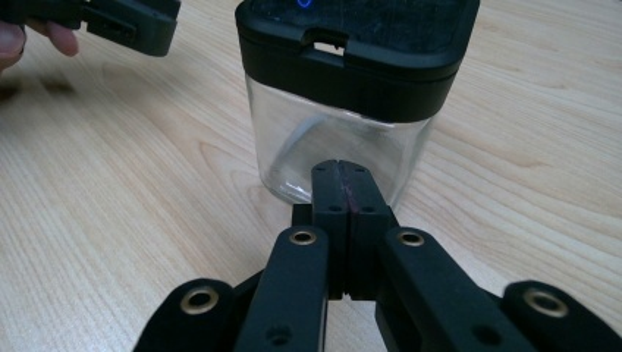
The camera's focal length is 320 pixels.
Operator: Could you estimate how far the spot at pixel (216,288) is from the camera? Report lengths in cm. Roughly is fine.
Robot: about 6cm
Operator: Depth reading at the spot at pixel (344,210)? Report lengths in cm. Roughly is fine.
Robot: about 8cm
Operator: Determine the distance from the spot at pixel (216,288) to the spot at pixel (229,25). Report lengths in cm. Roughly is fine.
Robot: about 28cm
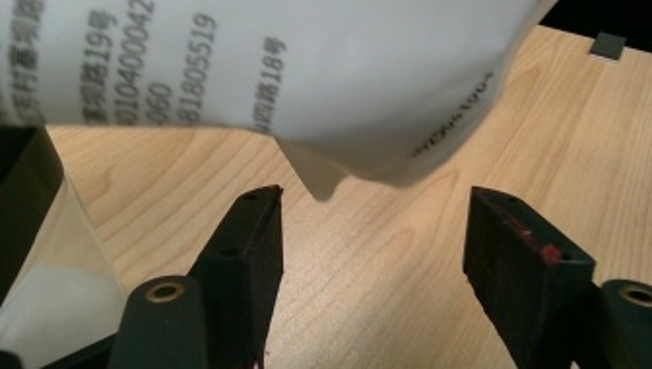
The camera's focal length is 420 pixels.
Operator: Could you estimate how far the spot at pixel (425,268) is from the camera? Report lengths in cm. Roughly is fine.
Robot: about 16cm
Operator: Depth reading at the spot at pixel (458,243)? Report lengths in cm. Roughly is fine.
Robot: about 17cm
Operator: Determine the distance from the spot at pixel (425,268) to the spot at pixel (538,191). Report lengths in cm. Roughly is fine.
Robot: about 8cm
